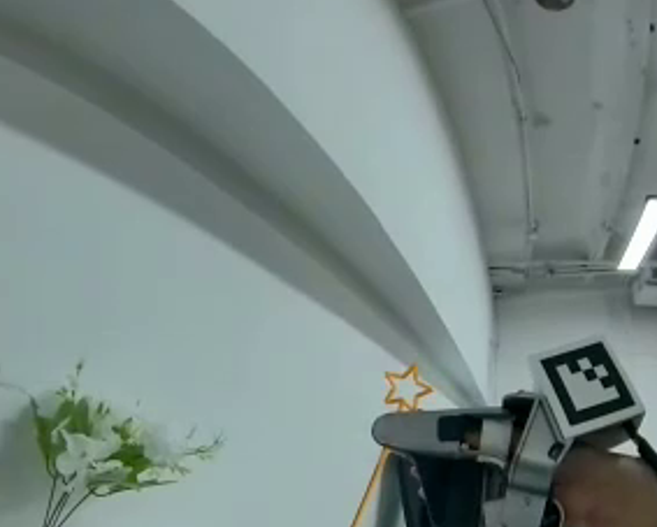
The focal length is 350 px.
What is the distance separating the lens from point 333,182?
0.688 metres

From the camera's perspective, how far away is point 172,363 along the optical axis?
1.465 feet

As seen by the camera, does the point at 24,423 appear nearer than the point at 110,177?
Yes

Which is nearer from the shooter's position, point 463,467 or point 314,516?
point 463,467

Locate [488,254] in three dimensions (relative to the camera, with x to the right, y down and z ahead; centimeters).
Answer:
(185.9, -17.2, 425.3)

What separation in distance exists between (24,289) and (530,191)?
3.526 metres

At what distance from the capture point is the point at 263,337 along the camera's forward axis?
2.103 ft

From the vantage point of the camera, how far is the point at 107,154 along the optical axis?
42.3 cm

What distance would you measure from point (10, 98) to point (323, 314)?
2.396 feet

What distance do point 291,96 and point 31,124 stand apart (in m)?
0.357

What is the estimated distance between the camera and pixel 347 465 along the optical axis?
896mm

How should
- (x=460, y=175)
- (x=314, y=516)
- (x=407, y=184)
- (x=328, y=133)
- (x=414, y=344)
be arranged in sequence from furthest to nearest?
(x=460, y=175) > (x=414, y=344) > (x=407, y=184) > (x=314, y=516) > (x=328, y=133)

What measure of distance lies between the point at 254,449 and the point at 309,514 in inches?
12.32

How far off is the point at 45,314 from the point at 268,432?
45.8 cm

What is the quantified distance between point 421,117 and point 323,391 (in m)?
1.238

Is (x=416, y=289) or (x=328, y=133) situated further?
(x=416, y=289)

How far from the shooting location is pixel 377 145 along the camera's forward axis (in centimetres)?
88.7

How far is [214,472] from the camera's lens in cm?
46.9

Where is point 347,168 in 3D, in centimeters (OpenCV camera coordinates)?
(3.6, -17.5, 68.8)

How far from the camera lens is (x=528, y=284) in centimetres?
472.8

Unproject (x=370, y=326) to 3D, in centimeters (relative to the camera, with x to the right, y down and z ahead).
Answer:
(13.5, 19.3, 113.1)

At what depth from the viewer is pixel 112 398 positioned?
1.147 feet

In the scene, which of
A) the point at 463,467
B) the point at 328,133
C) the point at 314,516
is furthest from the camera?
the point at 314,516
